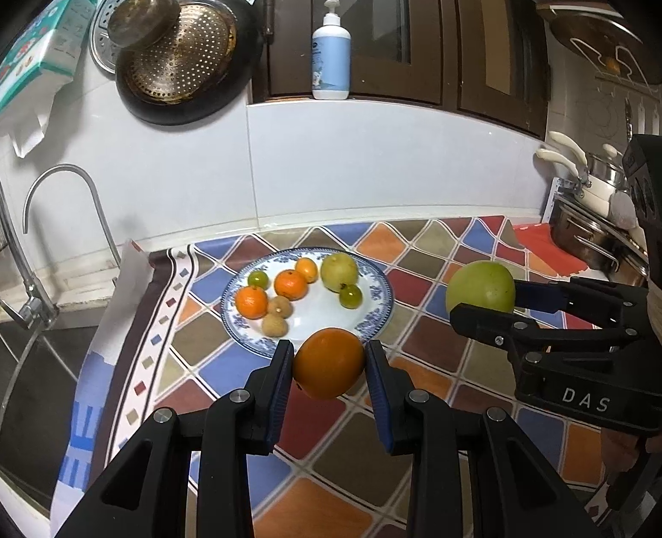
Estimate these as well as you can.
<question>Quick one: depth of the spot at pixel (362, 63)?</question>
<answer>about 364 mm</answer>
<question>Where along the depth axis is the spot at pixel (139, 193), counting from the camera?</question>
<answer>about 335 mm</answer>
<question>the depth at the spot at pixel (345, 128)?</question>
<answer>about 366 mm</answer>
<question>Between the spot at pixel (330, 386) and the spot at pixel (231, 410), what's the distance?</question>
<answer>about 46 mm</answer>
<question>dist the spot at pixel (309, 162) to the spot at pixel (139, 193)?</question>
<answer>about 288 mm</answer>
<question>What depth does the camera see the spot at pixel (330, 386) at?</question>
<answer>about 100 mm</answer>
